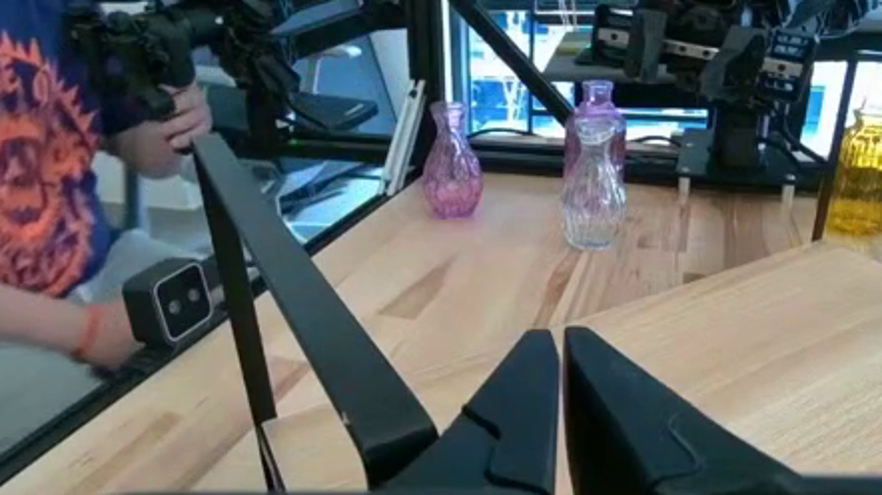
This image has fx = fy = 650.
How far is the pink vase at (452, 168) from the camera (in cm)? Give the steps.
Physical span ~ 11.3 cm
Endpoints: (452, 102), (452, 218)
Span in pixels = 218 - 102 = 116 px
Distance from the camera = focal length * physical span / span in pixels = 650 * 11.3 / 116 = 63.3 cm
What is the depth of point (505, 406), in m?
0.075
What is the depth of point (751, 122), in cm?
69.5
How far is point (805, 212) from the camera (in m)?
0.656
